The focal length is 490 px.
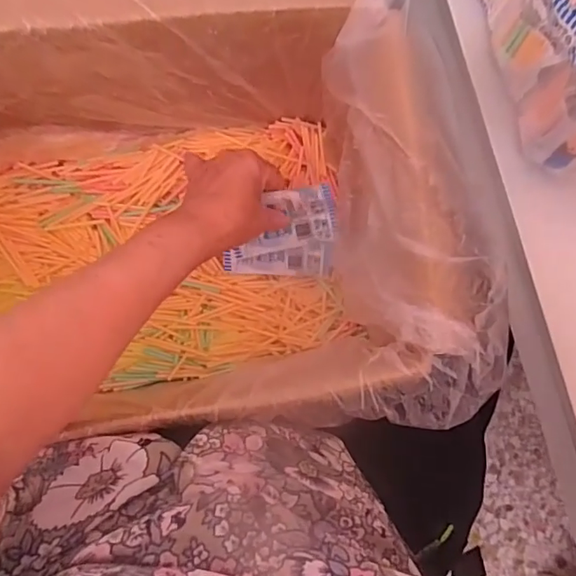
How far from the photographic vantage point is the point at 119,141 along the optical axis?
19.44 inches

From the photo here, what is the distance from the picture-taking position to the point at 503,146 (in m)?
0.369

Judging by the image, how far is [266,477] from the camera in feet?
0.975

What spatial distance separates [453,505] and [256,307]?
10.10 inches

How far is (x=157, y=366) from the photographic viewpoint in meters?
0.484

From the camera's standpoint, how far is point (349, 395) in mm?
321

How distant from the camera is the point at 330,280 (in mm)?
501

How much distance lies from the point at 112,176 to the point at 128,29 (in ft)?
0.641

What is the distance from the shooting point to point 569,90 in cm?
30.1

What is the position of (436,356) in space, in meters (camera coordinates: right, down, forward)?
(0.100, 0.046, 0.331)

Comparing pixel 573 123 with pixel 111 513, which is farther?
pixel 573 123

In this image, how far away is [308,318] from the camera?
0.499 metres

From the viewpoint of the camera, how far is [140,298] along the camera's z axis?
12.09 inches

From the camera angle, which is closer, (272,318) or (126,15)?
(126,15)

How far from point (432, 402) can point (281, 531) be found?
14.3 cm

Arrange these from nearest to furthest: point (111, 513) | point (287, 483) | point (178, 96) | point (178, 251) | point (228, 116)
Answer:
point (111, 513) → point (287, 483) → point (178, 251) → point (178, 96) → point (228, 116)

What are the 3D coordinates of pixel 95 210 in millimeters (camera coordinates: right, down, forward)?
(-193, -78, 492)

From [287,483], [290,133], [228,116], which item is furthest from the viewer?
[290,133]

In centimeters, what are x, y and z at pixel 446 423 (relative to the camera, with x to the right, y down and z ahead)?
(10.9, 9.3, 33.8)

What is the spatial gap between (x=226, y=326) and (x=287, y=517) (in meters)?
0.268

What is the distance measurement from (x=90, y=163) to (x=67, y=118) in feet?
0.172

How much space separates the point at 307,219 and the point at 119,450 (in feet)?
0.857

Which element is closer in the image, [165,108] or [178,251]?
[178,251]
